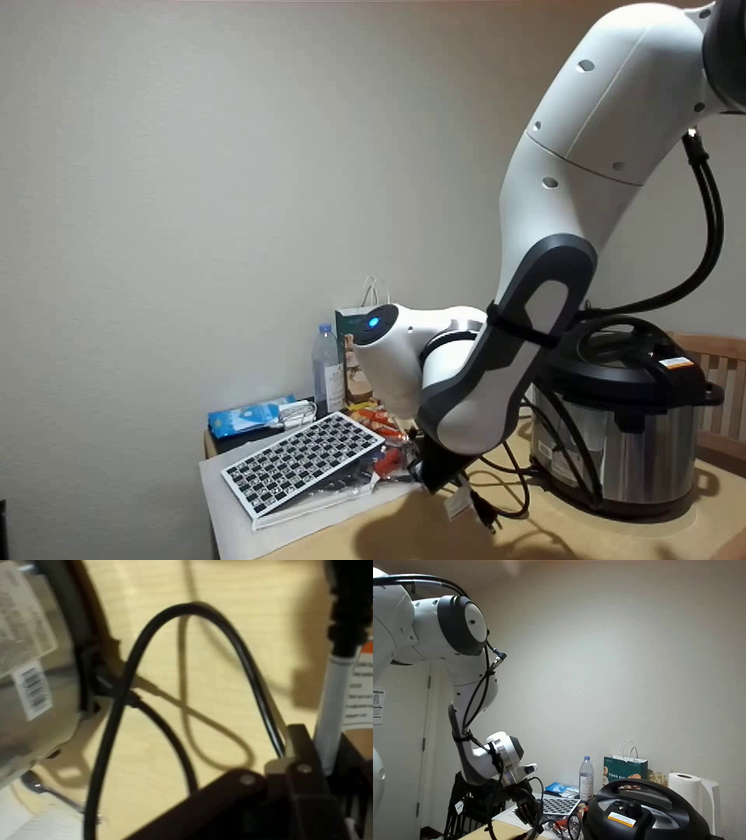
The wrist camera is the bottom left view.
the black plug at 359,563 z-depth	4.0in.
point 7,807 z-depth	26.0in.
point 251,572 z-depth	10.0in.
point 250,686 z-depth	11.7in.
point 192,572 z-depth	11.0in.
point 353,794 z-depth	4.9in.
